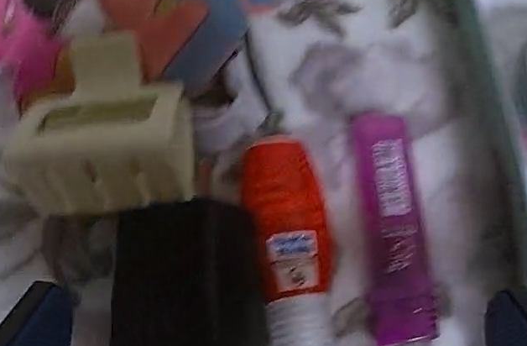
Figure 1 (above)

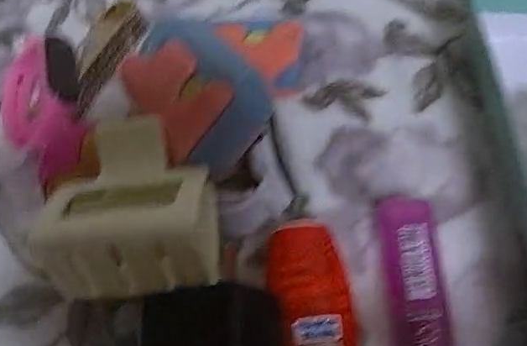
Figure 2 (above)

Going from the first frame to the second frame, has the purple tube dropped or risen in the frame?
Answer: Dropped.
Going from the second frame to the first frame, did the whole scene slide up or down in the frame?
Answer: Up.
